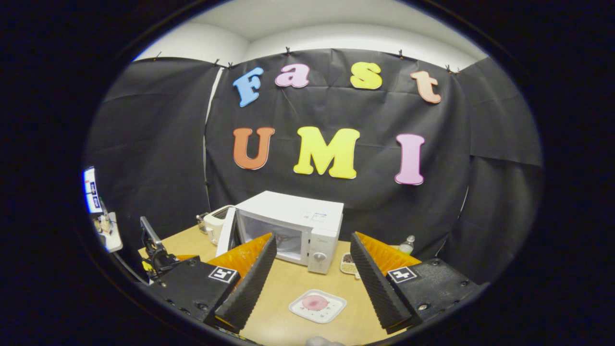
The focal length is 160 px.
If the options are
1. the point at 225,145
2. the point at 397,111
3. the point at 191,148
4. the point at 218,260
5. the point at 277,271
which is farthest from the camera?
the point at 225,145

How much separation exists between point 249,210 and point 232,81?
1.110m

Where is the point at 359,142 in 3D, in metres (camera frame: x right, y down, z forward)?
(0.272, -0.210, 0.787)

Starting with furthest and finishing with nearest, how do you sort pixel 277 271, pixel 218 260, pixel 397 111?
1. pixel 397 111
2. pixel 277 271
3. pixel 218 260

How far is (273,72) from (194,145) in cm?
78.4

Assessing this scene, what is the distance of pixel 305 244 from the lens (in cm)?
48.5

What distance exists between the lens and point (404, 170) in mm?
709

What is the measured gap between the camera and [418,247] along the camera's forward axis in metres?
0.712

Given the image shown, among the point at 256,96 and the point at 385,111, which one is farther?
the point at 256,96

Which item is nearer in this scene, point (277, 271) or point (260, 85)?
point (277, 271)

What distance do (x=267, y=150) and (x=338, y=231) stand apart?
677mm

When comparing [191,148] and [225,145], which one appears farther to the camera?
[225,145]

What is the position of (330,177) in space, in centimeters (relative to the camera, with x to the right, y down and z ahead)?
(12.2, 0.3, 85.7)

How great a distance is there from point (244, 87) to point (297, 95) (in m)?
0.420

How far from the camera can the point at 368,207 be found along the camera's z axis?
80.2 centimetres

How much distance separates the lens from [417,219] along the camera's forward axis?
2.317ft

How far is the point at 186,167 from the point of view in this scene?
76.7cm

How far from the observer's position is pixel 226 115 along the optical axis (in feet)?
3.053

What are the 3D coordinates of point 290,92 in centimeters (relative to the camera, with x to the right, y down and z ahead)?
(-11.8, -60.8, 83.4)

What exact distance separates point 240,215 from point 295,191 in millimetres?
434

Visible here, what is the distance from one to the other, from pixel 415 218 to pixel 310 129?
863 mm

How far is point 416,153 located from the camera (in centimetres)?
67.0

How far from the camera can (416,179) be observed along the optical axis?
2.261ft
